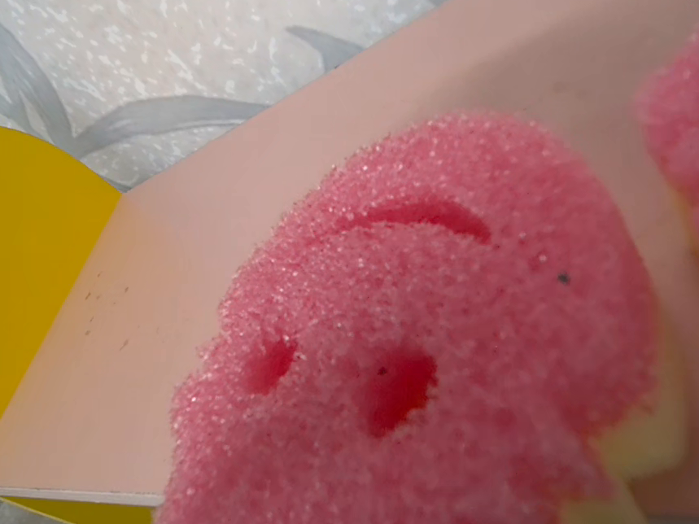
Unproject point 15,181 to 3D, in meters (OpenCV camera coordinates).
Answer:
(-0.214, -0.048, 0.350)

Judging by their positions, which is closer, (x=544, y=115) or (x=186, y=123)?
(x=544, y=115)

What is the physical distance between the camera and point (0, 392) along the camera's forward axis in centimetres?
32.0

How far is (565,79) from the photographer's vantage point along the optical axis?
6.61 inches

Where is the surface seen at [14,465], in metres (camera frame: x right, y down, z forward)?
(-0.168, 0.095, 0.271)

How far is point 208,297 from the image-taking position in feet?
0.779

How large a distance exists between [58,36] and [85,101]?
5.0 cm

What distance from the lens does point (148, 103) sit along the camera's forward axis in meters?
0.393

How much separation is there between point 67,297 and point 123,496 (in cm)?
20.0

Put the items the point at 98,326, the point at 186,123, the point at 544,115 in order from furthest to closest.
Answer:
the point at 186,123 > the point at 98,326 > the point at 544,115

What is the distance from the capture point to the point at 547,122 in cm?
16.3

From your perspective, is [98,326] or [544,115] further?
[98,326]

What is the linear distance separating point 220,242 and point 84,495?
0.372ft

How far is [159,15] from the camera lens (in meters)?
0.335

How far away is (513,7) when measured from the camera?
0.207 meters

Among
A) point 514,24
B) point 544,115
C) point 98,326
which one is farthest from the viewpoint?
point 98,326

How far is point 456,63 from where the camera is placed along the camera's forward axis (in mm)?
212

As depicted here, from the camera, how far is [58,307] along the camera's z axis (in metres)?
0.356

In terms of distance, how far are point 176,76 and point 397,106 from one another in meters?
0.207

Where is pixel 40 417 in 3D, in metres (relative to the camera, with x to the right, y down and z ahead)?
(-0.161, 0.075, 0.283)

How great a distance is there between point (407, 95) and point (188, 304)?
12.7cm
